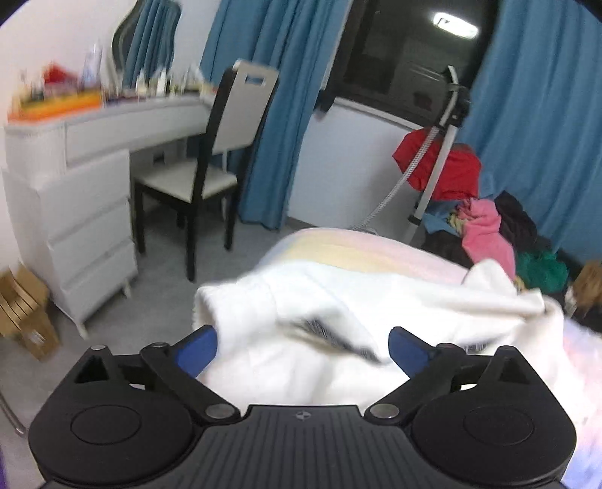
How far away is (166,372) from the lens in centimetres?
7.4

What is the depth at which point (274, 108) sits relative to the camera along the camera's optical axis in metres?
1.452

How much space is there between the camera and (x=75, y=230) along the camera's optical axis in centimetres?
68.6

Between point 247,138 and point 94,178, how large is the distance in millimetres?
672

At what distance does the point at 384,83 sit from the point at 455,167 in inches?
29.01

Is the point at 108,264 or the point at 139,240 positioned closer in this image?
the point at 108,264

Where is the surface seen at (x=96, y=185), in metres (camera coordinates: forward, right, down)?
(0.702, -0.654, -0.248)

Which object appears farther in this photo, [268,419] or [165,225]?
[165,225]

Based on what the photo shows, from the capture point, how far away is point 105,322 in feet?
3.215

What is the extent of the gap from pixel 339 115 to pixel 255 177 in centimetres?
63.9

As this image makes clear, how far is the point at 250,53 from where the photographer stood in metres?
1.359

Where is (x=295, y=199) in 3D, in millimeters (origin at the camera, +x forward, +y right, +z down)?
(1818, -32, -412)

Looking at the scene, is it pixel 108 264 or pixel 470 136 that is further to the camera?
pixel 470 136

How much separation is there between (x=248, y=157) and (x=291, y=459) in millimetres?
1365

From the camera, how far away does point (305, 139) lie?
1604 mm

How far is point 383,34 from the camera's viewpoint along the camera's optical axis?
3.971ft

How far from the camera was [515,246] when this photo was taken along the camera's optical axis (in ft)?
3.564

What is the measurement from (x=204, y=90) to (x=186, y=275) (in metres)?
0.943

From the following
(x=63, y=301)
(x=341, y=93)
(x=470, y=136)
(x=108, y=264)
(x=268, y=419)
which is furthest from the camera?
(x=341, y=93)

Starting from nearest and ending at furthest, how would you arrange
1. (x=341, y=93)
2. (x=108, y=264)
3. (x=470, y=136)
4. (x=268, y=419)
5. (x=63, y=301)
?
1. (x=268, y=419)
2. (x=63, y=301)
3. (x=108, y=264)
4. (x=470, y=136)
5. (x=341, y=93)

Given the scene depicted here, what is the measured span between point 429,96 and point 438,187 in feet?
2.153

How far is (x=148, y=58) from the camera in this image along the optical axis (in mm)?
1013

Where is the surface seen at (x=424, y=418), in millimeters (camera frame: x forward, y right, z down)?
(54, 29, 36)
